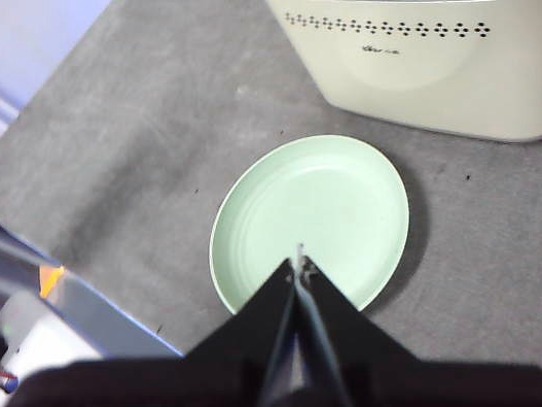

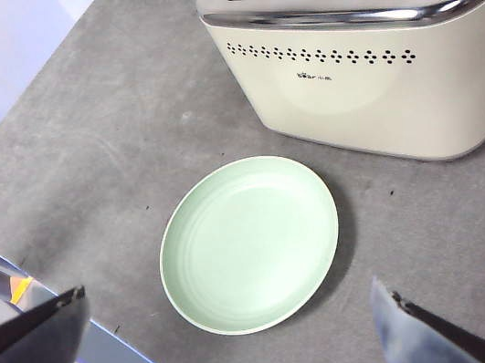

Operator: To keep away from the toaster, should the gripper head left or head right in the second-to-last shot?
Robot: left
